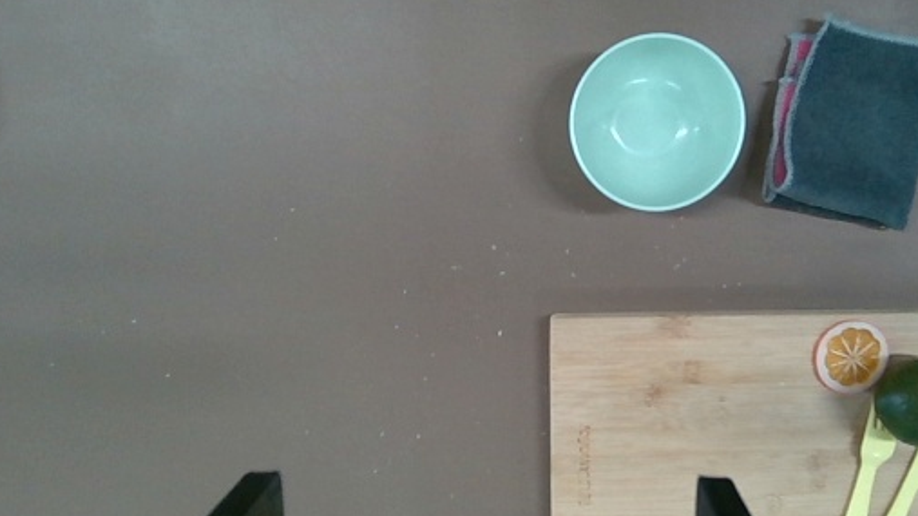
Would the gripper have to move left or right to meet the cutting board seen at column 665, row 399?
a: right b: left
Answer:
a
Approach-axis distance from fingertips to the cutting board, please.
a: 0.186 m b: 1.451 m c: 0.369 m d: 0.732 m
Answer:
c
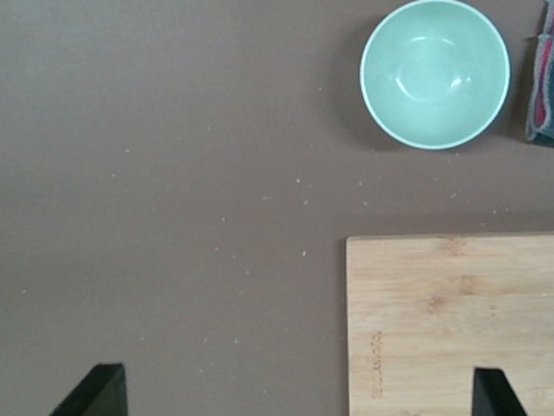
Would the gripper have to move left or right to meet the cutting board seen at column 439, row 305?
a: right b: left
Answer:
a
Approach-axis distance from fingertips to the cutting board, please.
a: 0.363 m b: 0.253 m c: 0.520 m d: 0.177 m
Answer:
a
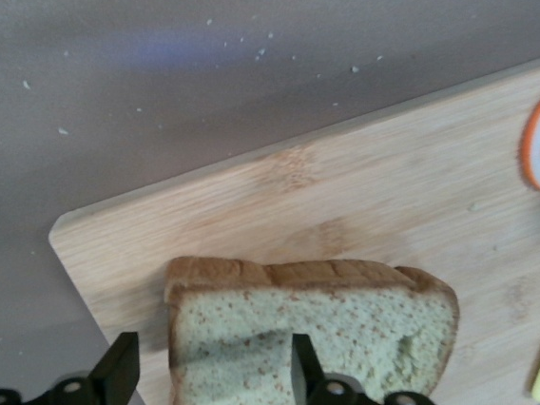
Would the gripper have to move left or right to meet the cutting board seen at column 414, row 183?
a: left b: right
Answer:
b
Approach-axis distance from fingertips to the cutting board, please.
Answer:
0.006 m
